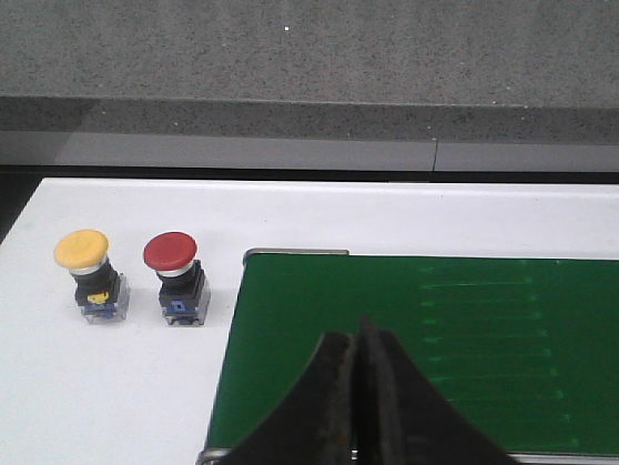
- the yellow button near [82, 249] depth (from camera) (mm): 405
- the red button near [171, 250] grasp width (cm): 3.7
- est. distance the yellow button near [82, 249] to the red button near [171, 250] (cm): 6.5
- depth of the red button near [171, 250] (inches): 15.9
